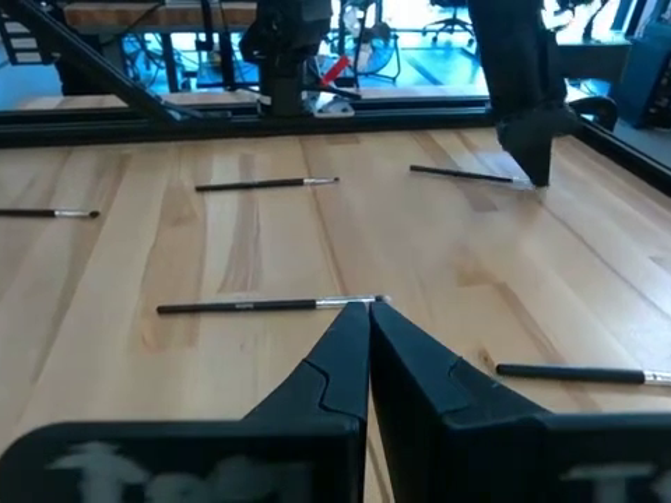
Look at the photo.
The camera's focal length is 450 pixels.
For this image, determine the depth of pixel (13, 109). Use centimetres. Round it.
55 cm
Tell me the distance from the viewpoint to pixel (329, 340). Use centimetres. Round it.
8 cm
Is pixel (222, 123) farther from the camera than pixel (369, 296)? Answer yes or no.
yes
